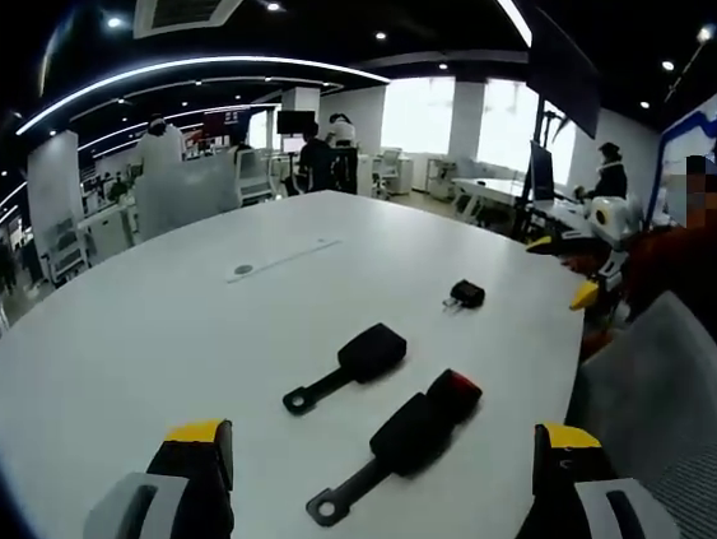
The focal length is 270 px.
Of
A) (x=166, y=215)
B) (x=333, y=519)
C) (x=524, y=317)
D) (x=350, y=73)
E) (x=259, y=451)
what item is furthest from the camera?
(x=350, y=73)

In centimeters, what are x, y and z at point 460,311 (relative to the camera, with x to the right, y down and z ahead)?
(16.7, 6.7, 41.6)

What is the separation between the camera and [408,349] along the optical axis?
0.340m

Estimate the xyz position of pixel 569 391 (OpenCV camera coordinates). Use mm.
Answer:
(278, 156, 247)

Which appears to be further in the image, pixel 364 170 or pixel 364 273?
pixel 364 170

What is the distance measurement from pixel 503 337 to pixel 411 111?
223.58 inches

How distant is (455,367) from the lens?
309 mm

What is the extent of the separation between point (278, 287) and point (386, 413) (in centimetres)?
30.9

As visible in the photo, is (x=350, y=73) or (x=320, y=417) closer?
(x=320, y=417)

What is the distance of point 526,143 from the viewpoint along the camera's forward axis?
353.2cm

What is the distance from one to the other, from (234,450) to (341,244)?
20.59 inches

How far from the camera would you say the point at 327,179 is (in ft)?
9.608

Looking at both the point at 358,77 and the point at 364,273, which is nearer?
the point at 364,273

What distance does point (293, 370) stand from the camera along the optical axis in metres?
0.305

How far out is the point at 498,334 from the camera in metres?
0.362

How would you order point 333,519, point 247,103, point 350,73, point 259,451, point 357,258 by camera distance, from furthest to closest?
point 247,103
point 350,73
point 357,258
point 259,451
point 333,519

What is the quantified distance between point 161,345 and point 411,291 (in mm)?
435

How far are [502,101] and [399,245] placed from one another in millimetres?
4753

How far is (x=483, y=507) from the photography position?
5.77 inches

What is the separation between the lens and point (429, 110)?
4561 millimetres

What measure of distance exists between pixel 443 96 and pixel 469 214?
3.523 meters

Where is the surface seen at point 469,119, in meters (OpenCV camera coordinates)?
(1.938, -2.811, 4.096)

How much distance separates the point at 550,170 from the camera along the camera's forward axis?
2.870 feet
